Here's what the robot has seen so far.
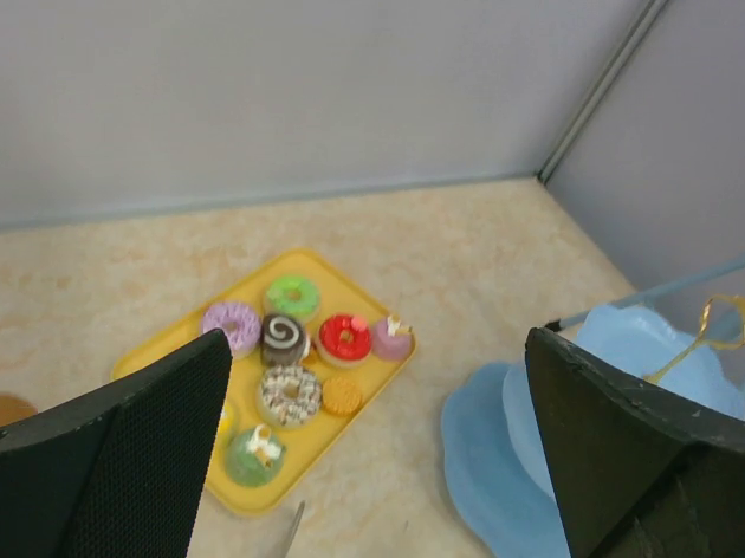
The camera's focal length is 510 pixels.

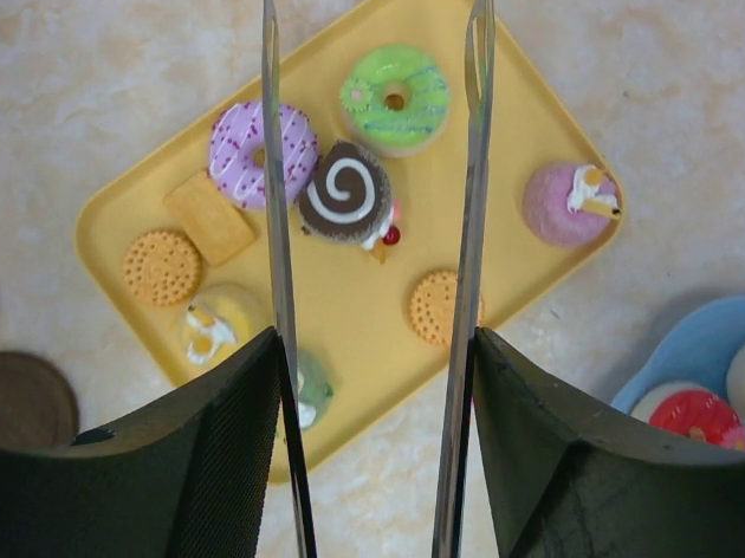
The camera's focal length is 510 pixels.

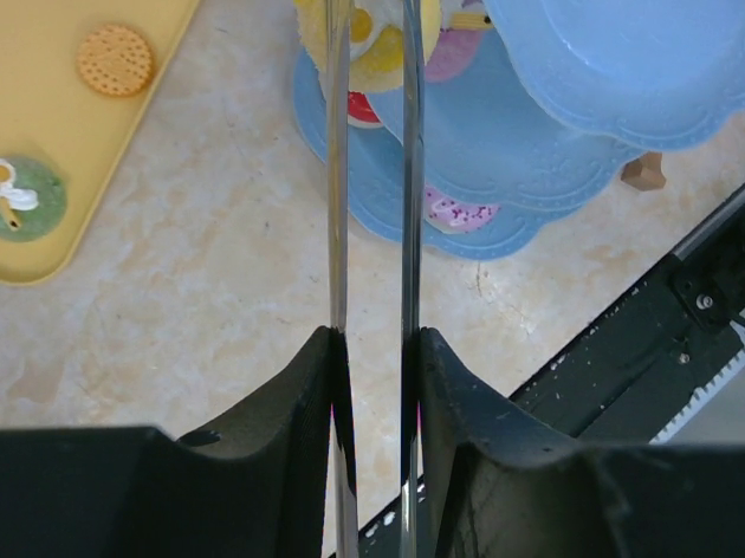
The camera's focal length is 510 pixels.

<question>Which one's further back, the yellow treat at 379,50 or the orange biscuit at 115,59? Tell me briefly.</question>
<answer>That would be the orange biscuit.</answer>
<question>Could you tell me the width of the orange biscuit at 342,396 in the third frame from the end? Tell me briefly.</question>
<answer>It's about 4.7 centimeters across.</answer>
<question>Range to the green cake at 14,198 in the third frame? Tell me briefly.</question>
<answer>It's 31.1 centimeters away.</answer>
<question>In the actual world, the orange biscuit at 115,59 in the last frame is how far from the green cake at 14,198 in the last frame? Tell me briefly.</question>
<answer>That's roughly 11.2 centimeters.</answer>
